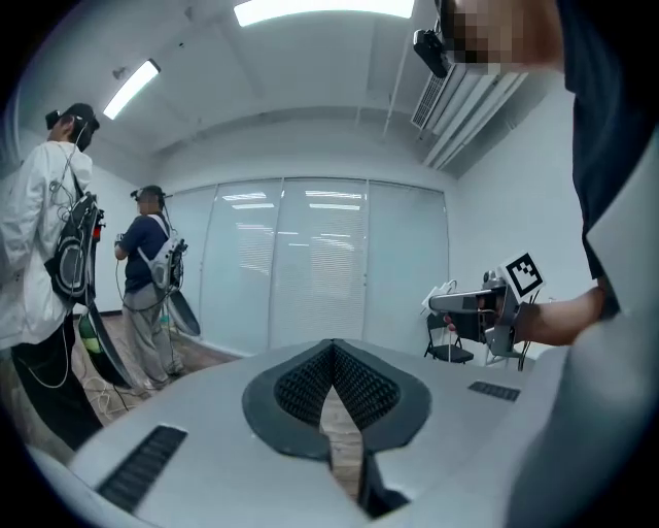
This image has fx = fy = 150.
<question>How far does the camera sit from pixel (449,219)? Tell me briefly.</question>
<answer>Along the camera's viewing axis, pixel (449,219) is 177cm out.</answer>
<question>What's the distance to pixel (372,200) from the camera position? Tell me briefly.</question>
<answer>From the viewpoint of this photo, pixel (372,200) is 184cm away.</answer>
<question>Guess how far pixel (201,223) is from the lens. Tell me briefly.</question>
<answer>Relative to the camera, pixel (201,223) sits at a depth of 191cm.</answer>
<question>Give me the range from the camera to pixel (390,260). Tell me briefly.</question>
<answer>Pixel (390,260) lies at roughly 176cm from the camera.</answer>
